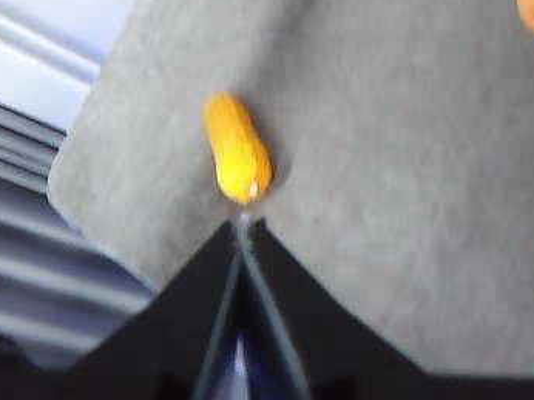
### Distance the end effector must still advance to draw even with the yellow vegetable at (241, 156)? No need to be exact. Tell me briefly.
Close to 40cm.

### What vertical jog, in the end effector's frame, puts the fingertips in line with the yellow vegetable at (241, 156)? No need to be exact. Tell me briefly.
The gripper should go 17cm down.

